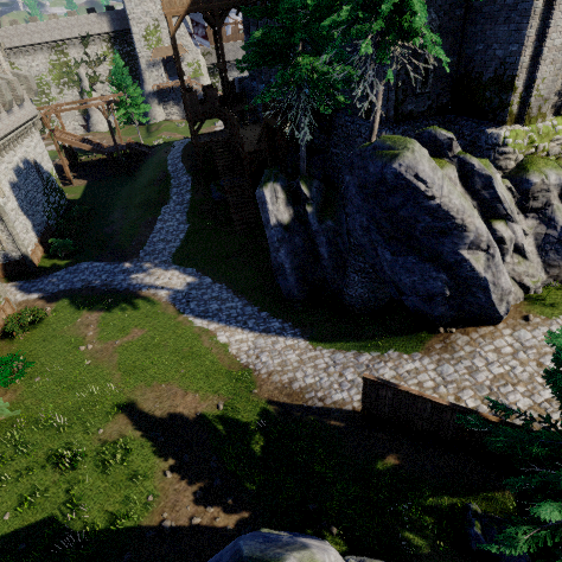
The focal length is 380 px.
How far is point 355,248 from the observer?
18302mm

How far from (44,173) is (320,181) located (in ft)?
87.7

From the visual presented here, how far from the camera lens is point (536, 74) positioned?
44.9ft

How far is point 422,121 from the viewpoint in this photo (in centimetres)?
1671

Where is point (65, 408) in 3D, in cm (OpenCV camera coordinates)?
(-932, 552, 1559)

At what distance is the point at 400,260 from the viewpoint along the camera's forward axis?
1410cm

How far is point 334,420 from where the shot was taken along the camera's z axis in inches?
529

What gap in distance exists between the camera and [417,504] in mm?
11343

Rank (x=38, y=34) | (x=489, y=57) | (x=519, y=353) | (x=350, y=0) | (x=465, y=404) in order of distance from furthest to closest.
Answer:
1. (x=38, y=34)
2. (x=489, y=57)
3. (x=519, y=353)
4. (x=465, y=404)
5. (x=350, y=0)

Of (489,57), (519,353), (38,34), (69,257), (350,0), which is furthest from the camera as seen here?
(38,34)

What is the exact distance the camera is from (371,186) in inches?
525

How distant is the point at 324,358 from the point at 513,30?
13271mm

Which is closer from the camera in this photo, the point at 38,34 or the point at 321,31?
the point at 321,31

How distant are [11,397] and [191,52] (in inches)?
2385

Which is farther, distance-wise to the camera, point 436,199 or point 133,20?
point 133,20

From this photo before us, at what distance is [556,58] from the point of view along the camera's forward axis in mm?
13580

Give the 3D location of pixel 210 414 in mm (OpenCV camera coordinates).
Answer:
(-2864, 5346, 14954)

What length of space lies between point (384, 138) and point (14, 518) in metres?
17.4

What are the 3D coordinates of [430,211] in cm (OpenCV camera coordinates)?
(472, -220, 1259)

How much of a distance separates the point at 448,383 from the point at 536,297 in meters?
4.90

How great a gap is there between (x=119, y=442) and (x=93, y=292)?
12175 mm

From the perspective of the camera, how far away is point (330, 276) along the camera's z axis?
1969 cm

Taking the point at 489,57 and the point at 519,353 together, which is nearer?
the point at 519,353
